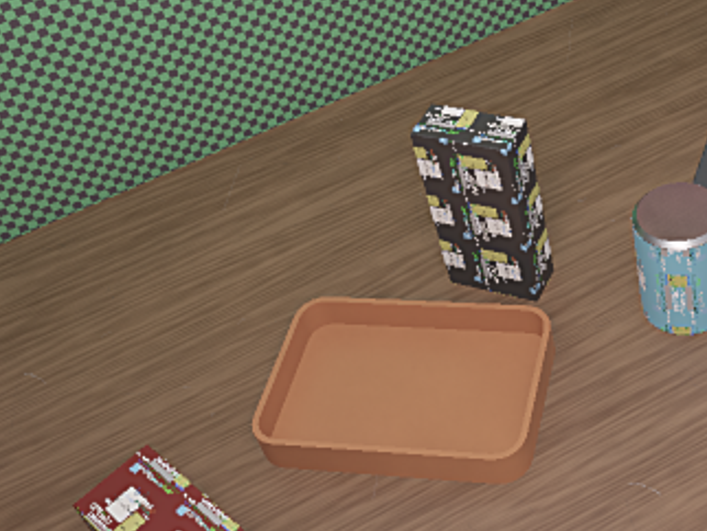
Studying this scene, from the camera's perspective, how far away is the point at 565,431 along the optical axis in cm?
96.1

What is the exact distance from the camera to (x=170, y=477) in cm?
94.3

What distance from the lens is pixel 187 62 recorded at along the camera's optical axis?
4.084 feet

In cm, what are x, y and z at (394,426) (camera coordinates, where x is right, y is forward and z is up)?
(3.3, 100.3, -12.8)

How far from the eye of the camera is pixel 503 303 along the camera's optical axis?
3.502 feet

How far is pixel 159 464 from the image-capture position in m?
0.95

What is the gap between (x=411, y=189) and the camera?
1.20 m

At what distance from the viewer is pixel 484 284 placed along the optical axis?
1.08 meters

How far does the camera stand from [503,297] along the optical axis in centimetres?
107.3

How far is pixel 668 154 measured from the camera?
1146 millimetres
